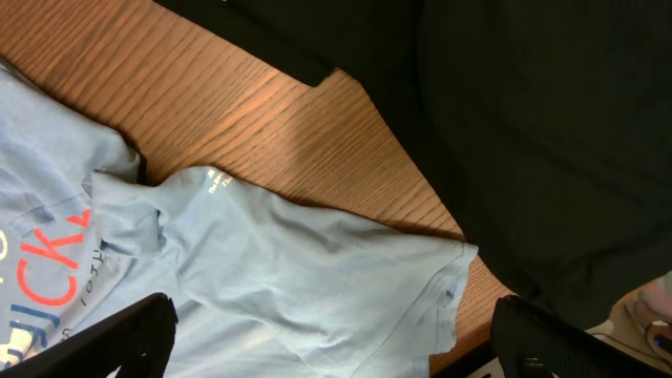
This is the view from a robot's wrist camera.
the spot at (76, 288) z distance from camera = 0.344 metres
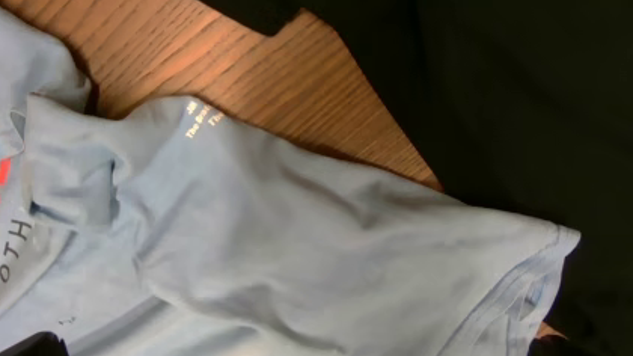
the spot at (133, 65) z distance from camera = 0.299 metres
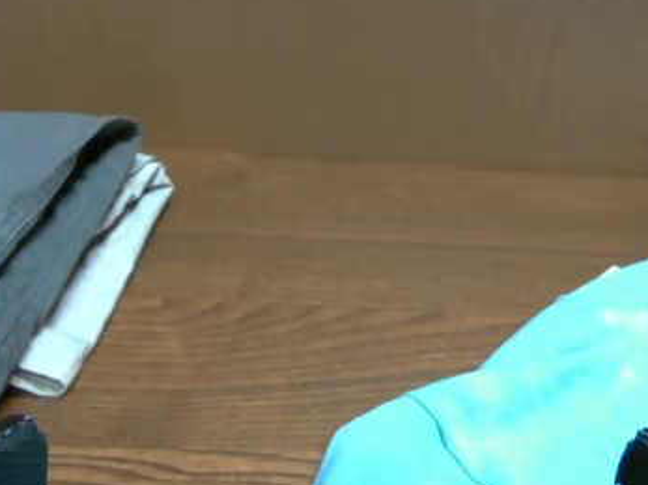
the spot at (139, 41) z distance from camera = 0.555 metres
